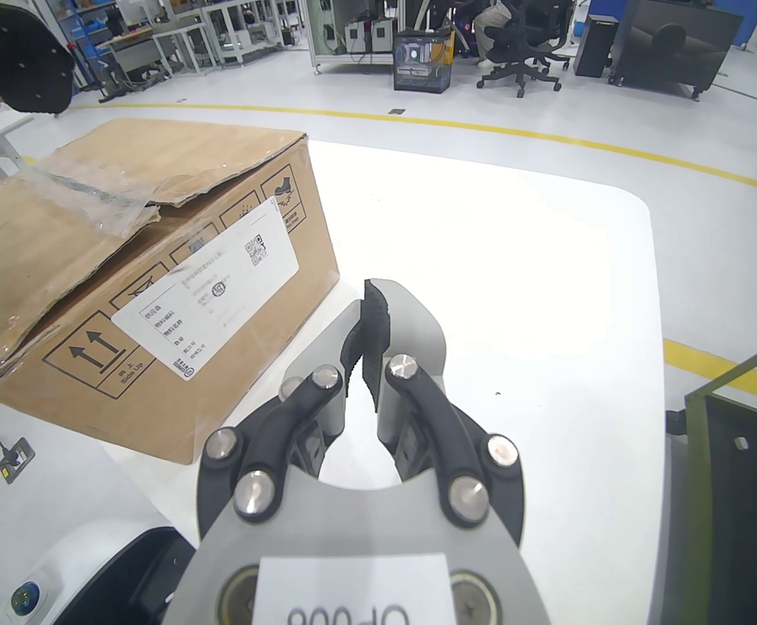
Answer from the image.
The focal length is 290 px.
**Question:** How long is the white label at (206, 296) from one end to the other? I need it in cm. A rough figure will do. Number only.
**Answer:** 13

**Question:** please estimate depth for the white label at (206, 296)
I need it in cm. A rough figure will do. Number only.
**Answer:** 19

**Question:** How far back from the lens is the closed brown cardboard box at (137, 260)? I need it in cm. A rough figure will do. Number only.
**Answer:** 15

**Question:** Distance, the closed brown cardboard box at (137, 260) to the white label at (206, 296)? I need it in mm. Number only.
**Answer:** 50

